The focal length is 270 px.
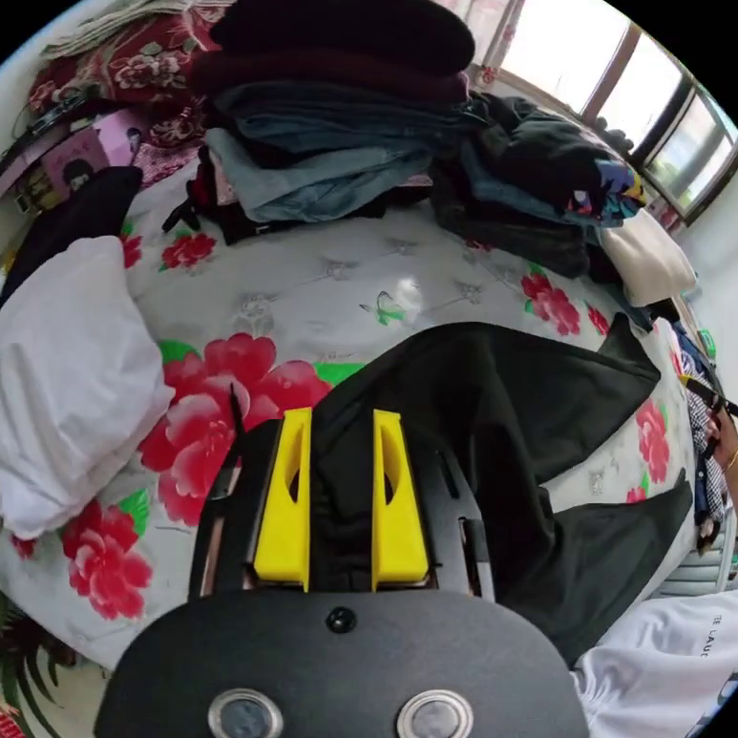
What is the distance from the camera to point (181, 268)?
11.50 inches

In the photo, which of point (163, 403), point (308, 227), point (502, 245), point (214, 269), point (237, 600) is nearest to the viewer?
point (237, 600)

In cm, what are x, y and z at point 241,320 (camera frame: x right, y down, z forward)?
(-13.8, -5.7, 27.3)

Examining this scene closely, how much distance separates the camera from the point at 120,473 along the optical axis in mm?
177

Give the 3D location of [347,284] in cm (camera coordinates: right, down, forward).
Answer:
(-2.5, -10.5, 32.5)

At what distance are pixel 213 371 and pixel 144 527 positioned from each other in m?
0.17

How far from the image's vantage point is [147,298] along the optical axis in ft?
0.86

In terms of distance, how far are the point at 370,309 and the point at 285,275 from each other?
0.369ft

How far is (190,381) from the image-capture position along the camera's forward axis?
0.762ft

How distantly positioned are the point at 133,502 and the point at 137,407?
108mm

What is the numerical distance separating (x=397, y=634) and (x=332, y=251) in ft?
1.25

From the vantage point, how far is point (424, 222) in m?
0.43

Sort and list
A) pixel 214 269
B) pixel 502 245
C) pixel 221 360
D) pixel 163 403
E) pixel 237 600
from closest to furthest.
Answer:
pixel 237 600 → pixel 163 403 → pixel 221 360 → pixel 214 269 → pixel 502 245

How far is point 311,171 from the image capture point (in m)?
0.29

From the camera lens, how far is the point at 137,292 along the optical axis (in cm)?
26.5

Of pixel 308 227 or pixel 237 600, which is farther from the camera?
pixel 308 227

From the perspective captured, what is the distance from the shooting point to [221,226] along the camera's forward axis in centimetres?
31.2

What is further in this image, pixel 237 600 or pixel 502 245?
pixel 502 245

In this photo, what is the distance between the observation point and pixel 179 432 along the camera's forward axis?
0.685ft

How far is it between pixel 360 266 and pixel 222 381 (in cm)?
22.2

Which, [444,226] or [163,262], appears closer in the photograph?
[163,262]

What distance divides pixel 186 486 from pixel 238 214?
33.4cm

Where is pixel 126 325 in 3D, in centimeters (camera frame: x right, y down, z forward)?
(-20.0, -4.5, 16.7)
